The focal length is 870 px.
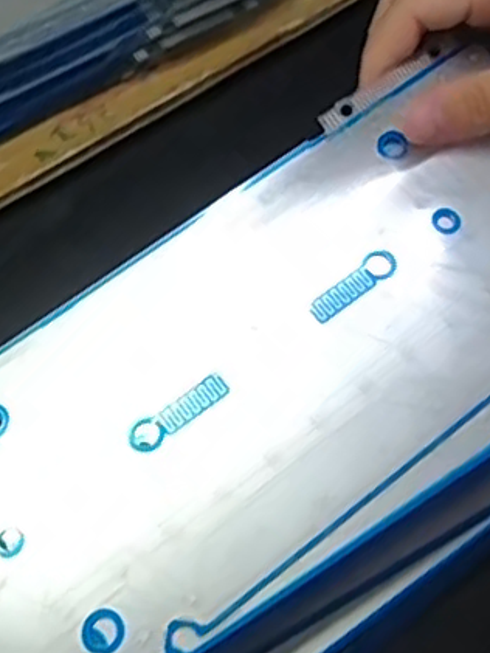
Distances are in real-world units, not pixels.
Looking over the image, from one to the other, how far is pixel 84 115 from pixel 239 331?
14.9 centimetres

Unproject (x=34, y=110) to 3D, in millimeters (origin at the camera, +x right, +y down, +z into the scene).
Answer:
(-92, -95, 373)

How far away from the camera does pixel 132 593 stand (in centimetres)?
26.6

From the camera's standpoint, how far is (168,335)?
0.964 ft

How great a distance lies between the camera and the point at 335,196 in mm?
312

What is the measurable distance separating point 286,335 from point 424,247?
59 millimetres

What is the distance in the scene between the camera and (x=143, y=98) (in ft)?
1.269

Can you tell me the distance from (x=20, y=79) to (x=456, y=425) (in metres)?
0.223

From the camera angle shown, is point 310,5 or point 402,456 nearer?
point 402,456

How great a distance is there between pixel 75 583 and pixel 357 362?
111 millimetres

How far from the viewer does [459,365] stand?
0.946 ft

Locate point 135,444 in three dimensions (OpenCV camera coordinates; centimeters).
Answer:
(-3.5, 3.7, 28.3)

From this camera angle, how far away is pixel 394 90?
0.320 m

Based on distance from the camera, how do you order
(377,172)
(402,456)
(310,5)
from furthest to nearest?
1. (310,5)
2. (377,172)
3. (402,456)

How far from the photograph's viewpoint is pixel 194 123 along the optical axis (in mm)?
413

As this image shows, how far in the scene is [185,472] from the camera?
0.916ft

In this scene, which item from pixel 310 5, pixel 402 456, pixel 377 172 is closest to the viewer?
pixel 402 456

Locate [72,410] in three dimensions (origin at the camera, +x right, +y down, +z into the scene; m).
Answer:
(-0.056, 0.026, 0.287)

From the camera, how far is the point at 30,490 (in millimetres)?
279

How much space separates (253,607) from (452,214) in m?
0.147

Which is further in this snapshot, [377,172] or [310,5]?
[310,5]

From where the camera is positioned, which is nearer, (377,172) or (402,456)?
(402,456)

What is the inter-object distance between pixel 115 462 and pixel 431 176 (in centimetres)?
15.0
